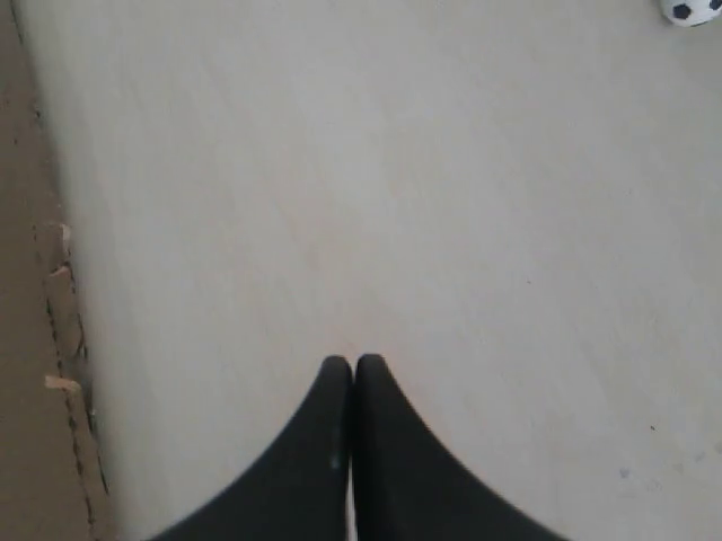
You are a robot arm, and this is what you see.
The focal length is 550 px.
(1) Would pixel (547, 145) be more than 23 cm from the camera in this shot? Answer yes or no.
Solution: yes
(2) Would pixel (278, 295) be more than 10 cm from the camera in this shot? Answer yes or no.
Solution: yes
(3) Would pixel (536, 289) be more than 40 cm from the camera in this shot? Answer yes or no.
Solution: no
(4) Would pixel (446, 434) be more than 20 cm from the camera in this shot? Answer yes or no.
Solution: yes
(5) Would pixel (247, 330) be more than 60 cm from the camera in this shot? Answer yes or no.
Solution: no
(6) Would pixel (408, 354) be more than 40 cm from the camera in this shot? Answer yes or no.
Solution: no
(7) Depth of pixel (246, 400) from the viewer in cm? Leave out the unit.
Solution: 26.6
